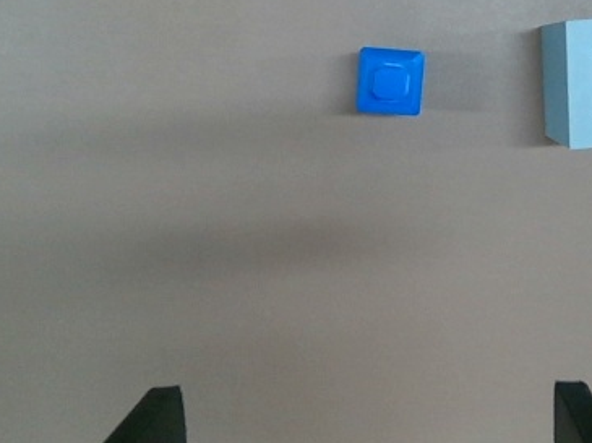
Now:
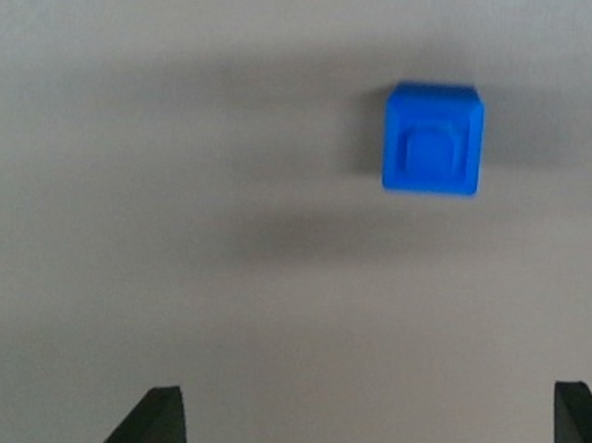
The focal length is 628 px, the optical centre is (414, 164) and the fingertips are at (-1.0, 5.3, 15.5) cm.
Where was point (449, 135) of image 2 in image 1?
[402, 71]
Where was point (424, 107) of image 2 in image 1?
[385, 54]
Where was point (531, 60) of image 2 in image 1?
[459, 34]
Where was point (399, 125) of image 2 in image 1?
[369, 65]
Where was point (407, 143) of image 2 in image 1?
[375, 76]
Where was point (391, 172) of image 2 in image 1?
[363, 100]
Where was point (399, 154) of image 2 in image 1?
[369, 85]
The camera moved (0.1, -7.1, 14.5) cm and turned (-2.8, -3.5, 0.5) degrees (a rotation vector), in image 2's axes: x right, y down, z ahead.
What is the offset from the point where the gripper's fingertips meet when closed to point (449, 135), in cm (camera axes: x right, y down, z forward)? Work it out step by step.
In image 1: (402, 71)
Lens distortion: small
With the camera's turn undone = (402, 71) rotated by (2.8, 3.5, -0.5) degrees = (439, 39)
Parallax in y = 39 - 135 = -96 px
Pixels from centre = 39 - 164 = -125 px
Depth = (focal length × move down - pixels from centre × move ahead) / parallax = (628 × (-7.1) - (-125) × 14.5) / (-96) = (-4458.8 - (-1812.5)) / (-96) = -2646.3 / (-96) = 27.6 cm
Right of the camera = (x - centre x) × depth / focal length = (449 - 414) × 27.6 / 628 = 1.5 cm
Down from the camera = (y - centre y) × depth / focal length = (135 - 164) × 27.6 / 628 = -1.3 cm
From the fingertips = (right, down, depth) - fingertips = (1.5, -1.3, 27.6) - (-1.0, 5.3, 15.5) = (2.5, -6.6, 12.1) cm
Between the fingers? no
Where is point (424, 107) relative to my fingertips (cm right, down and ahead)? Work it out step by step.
In image 1: (385, 54)
Lens distortion: small
With the camera's turn undone = (385, 54) rotated by (2.8, 3.5, -0.5) degrees = (422, 22)
Parallax in y = 22 - 107 = -85 px
Pixels from centre = 22 - 164 = -142 px
Depth = (focal length × move down - pixels from centre × move ahead) / parallax = (628 × (-7.1) - (-142) × 14.5) / (-85) = (-4458.8 - (-2059)) / (-85) = -2399.8 / (-85) = 28.2 cm
Right of the camera = (x - centre x) × depth / focal length = (424 - 414) × 28.2 / 628 = 0.4 cm
Down from the camera = (y - centre y) × depth / focal length = (107 - 164) × 28.2 / 628 = -2.6 cm
From the fingertips = (right, down, depth) - fingertips = (0.4, -2.6, 28.2) - (-1.0, 5.3, 15.5) = (1.4, -7.9, 12.7) cm
Between the fingers? no
